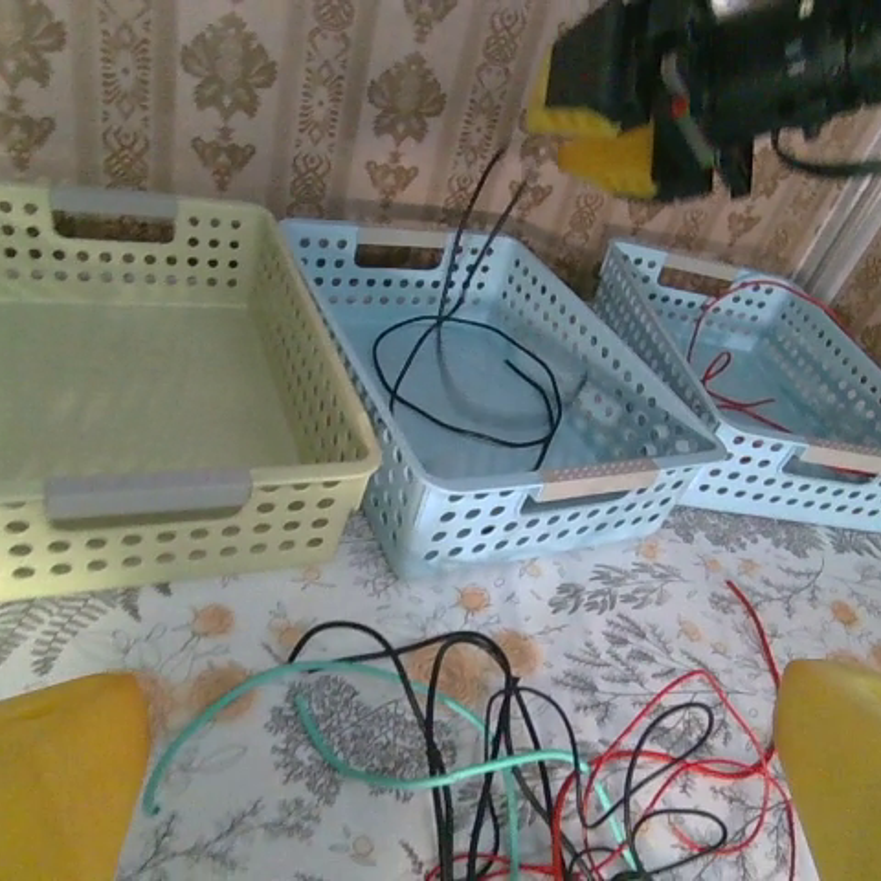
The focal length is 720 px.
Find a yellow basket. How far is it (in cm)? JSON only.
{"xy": [112, 402], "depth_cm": 44.0}
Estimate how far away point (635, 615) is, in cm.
42.2
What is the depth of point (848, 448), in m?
0.473
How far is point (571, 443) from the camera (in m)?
0.536
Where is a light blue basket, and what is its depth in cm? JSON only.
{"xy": [858, 457], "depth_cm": 47.5}
